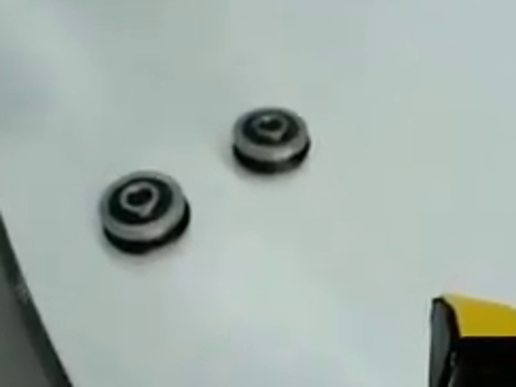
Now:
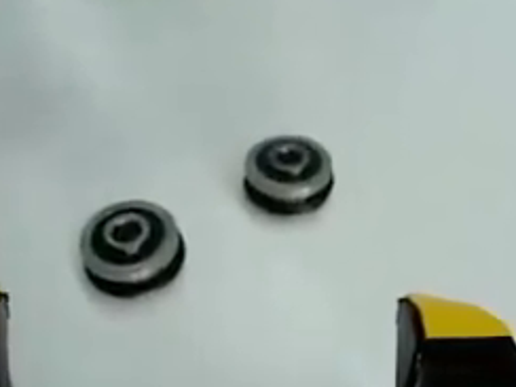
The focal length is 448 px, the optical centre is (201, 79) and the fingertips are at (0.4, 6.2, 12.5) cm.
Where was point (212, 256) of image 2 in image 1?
[212, 214]
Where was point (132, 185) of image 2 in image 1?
[134, 155]
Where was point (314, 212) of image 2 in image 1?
[295, 170]
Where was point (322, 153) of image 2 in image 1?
[299, 121]
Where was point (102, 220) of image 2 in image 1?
[118, 189]
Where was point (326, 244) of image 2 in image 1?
[311, 202]
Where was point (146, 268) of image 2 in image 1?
[158, 228]
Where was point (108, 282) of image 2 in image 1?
[126, 241]
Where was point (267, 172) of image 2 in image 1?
[252, 138]
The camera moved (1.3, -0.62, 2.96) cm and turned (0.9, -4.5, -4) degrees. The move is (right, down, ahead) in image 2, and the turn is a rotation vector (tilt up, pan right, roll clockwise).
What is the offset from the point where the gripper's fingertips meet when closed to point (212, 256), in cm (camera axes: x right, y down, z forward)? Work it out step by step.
Match in image 1: (212, 214)
Lens distortion: too large to triangulate
Depth ≈ 18.4 cm
Right of the camera ≈ 0.5 cm
Down from the camera ≈ 7.7 cm
Offset = (right, down, depth) - fingertips = (0.5, 7.7, 18.4) - (0.4, 6.2, 12.5) = (0.1, 1.5, 5.9) cm
Between the fingers? no
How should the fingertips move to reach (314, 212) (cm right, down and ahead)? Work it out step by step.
Match in image 1: (295, 170)
Lens distortion: too large to triangulate
Depth ≈ 20.2 cm
Right of the camera ≈ 5.3 cm
Down from the camera ≈ 6.3 cm
Offset = (right, down, depth) - fingertips = (5.3, 6.3, 20.2) - (0.4, 6.2, 12.5) = (4.9, 0.1, 7.7) cm
Between the fingers? no
